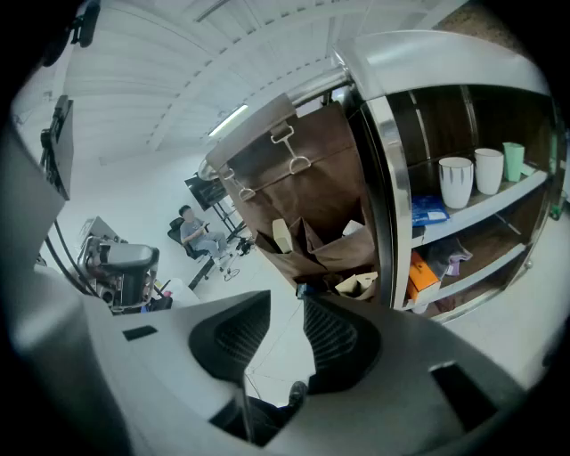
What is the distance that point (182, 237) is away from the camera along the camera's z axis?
2.064m

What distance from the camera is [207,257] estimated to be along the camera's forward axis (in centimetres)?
279.7

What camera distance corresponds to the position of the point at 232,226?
138.01 inches

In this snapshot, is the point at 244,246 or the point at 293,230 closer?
the point at 293,230

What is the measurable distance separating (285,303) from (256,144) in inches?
55.51

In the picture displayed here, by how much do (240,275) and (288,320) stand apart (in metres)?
1.198

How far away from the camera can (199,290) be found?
2.251 m

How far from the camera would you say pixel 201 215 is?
9.503 ft

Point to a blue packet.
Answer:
(433, 210)

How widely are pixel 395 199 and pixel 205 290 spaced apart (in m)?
2.886

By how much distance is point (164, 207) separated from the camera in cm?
220.3

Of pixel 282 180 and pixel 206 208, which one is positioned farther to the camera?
pixel 206 208

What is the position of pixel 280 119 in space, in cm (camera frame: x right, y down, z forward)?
(-0.7, -13.2, 14.2)

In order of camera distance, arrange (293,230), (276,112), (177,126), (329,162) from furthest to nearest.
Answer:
1. (177,126)
2. (293,230)
3. (329,162)
4. (276,112)

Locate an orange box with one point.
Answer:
(424, 272)

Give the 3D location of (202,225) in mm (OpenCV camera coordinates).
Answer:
(-1605, 0, 2357)

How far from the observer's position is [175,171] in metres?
2.519

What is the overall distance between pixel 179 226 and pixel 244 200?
2.890 meters

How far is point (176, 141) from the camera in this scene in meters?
2.429
